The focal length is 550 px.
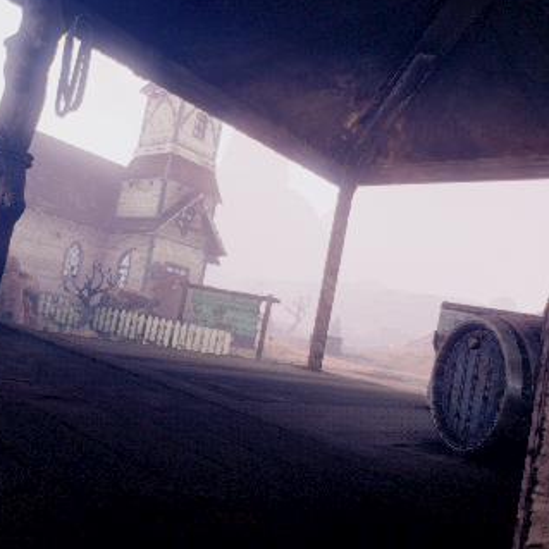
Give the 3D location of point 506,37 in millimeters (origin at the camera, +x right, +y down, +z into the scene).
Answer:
(1748, -1830, 4566)

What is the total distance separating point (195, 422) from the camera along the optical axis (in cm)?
192

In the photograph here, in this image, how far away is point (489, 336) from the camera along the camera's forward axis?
2.55 meters

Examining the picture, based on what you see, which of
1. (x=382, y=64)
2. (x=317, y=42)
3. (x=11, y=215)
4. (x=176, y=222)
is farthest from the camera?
(x=176, y=222)

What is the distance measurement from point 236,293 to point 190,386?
14.6m

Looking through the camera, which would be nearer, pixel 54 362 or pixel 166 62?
pixel 54 362

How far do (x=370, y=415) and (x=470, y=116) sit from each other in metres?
3.68

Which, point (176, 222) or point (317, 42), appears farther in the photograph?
point (176, 222)

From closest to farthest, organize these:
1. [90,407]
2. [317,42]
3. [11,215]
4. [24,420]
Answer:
[24,420] < [90,407] < [11,215] < [317,42]

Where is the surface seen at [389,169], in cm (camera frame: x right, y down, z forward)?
(135, -127, 697)

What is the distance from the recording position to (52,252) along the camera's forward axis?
2778 centimetres

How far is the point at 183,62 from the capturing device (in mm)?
5218

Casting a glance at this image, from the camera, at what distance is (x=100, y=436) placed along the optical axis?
1.38 meters

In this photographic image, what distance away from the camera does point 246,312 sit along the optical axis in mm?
17158

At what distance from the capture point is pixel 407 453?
231 cm

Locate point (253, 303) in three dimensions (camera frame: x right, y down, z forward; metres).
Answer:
(-0.73, 0.91, 17.13)

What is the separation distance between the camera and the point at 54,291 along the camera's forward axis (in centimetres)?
2806

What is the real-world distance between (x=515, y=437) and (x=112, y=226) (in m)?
29.1

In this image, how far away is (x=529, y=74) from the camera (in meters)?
4.96

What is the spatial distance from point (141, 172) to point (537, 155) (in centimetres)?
2607

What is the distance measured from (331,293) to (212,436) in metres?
5.17

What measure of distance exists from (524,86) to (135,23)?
3405 millimetres
